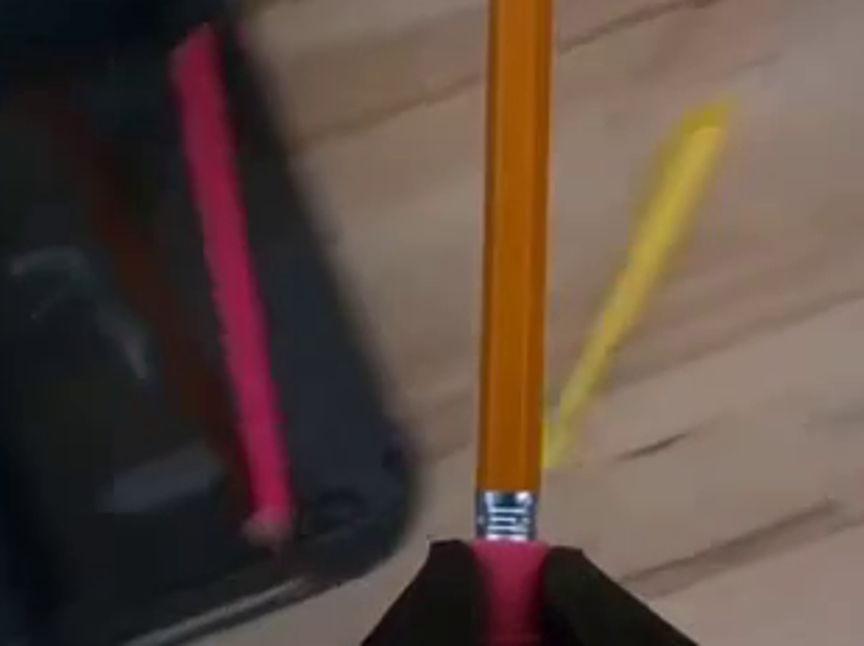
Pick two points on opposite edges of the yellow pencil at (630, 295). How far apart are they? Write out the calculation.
Real span ≈ 13.2 cm
Endpoints: (555, 466), (714, 107)
Span in the image = √((714 - 555)² + (466 - 107)²) = 393 px
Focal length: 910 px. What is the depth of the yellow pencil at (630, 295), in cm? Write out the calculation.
Distance from the camera = focal length · real span / span in the image = 910 · 13.2 / 393 = 30.6 cm
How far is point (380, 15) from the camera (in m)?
0.308
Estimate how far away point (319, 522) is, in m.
0.297
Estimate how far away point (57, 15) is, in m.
0.281
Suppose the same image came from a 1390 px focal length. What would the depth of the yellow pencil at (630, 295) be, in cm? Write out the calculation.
Distance from the camera = focal length · real span / span in the image = 1390 · 13.2 / 393 = 46.7 cm
